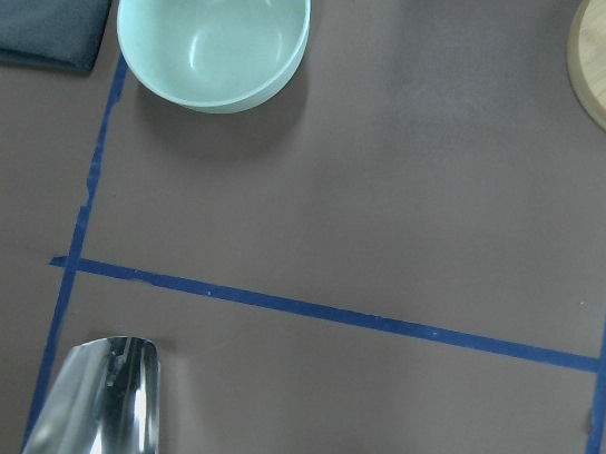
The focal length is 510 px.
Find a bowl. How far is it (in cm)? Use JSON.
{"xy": [212, 56], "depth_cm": 39.9}
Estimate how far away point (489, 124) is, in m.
0.381
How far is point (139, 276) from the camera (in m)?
0.393
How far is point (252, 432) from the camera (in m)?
0.373
